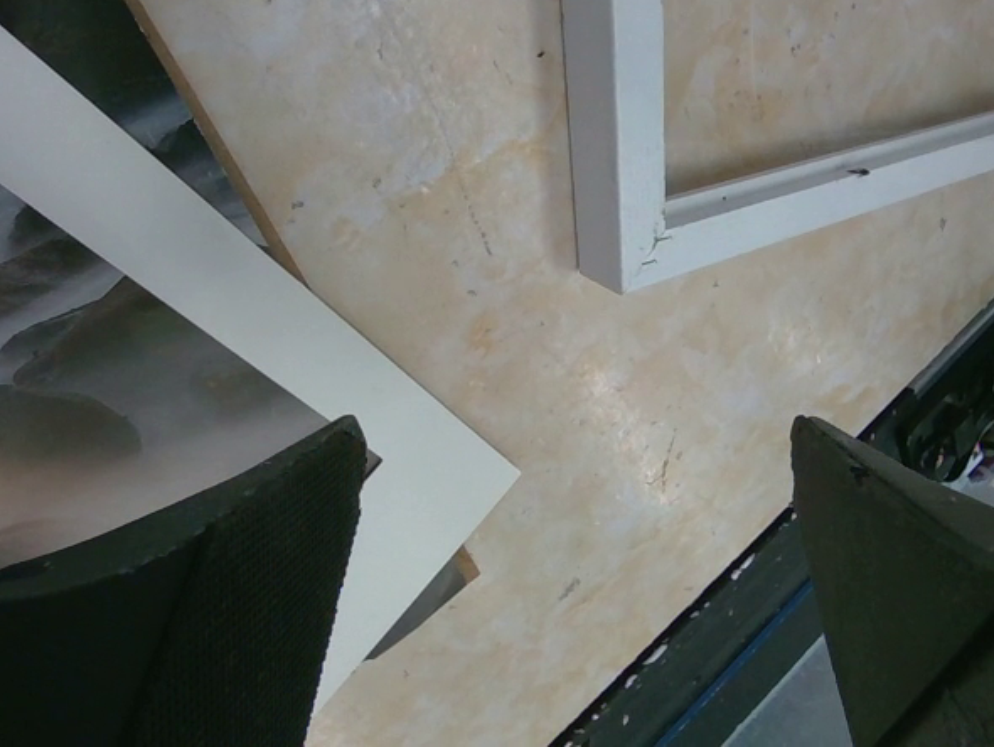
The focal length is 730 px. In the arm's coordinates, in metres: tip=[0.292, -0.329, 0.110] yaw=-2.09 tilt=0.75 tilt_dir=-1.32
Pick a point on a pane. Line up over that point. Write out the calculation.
Pane: at (851, 39)
Where the gripper would land: (407, 311)
Offset right in the picture: about 0.189 m
Offset up in the picture: about 0.080 m
Picture right, in the arm's axes = (cos(yaw), sin(yaw)) = (cos(-2.09), sin(-2.09)) = (-0.496, -0.868)
Picture up, in the arm's axes = (-sin(yaw), cos(yaw)) = (0.868, -0.496)
Move = offset right * picture right + offset up * picture up = 0.189 * (-0.496, -0.868) + 0.080 * (0.868, -0.496) = (-0.024, -0.204) m
Goal = tip + move = (0.292, -0.329) + (-0.024, -0.204) = (0.268, -0.533) m
Length of the move = sqrt((-0.024)^2 + (-0.204)^2) = 0.205 m
Lined up already (within 0.02 m)? 0.205 >= 0.02, so no
